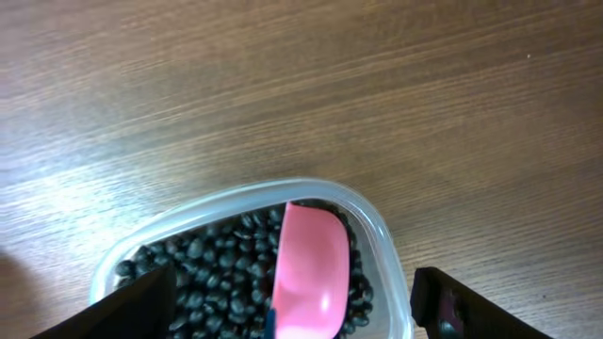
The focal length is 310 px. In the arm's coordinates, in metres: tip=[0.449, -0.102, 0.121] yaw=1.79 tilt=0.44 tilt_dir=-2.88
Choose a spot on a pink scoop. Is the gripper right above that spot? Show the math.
Pink scoop: at (313, 258)
Spot straight below the gripper: (300, 241)
Gap right in the image: about 0.006 m
Gap up in the image: about -0.007 m
Image right, in the arm's axes = (cos(yaw), sin(yaw)) = (cos(1.79), sin(1.79)) = (-0.217, 0.976)
Image up, in the arm's axes = (-sin(yaw), cos(yaw)) = (-0.976, -0.217)
Move = gap right * image right + gap up * image up = 0.006 * (-0.217, 0.976) + (-0.007) * (-0.976, -0.217) = (0.006, 0.007) m
Target = tip + move = (0.449, -0.102) + (0.006, 0.007) = (0.455, -0.095) m
Length of the move = sqrt(0.006^2 + 0.007^2) = 0.009 m
Lined up (within 0.02 m)? 0.009 < 0.02, so yes
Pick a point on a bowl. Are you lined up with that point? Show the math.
Bowl: at (246, 198)
Spot straight below the gripper: (300, 241)
Gap right in the image: about -0.027 m
Gap up in the image: about 0.021 m
Image right, in the arm's axes = (cos(yaw), sin(yaw)) = (cos(1.79), sin(1.79)) = (-0.217, 0.976)
Image up, in the arm's axes = (-sin(yaw), cos(yaw)) = (-0.976, -0.217)
Move = gap right * image right + gap up * image up = -0.027 * (-0.217, 0.976) + 0.021 * (-0.976, -0.217) = (-0.015, -0.031) m
Target = tip + move = (0.449, -0.102) + (-0.015, -0.031) = (0.434, -0.133) m
Length of the move = sqrt((-0.015)^2 + (-0.031)^2) = 0.034 m
Lined up (within 0.02 m)? 0.034 >= 0.02, so no
